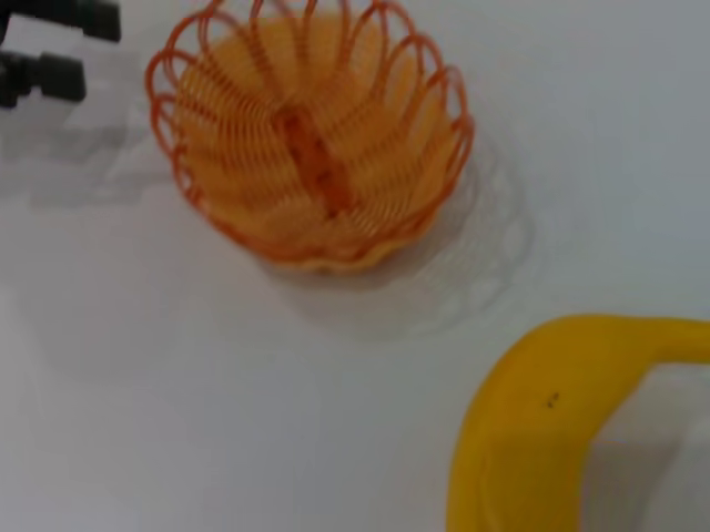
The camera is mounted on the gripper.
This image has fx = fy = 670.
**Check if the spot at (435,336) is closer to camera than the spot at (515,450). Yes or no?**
No

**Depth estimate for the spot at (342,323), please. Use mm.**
268mm

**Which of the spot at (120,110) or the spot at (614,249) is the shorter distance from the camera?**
The spot at (614,249)

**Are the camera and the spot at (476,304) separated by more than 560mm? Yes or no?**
No

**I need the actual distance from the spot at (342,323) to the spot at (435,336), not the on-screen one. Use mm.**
38mm

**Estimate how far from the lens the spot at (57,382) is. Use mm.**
268mm

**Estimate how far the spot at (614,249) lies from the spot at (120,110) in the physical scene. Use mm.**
260mm

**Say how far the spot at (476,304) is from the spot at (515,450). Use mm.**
68mm

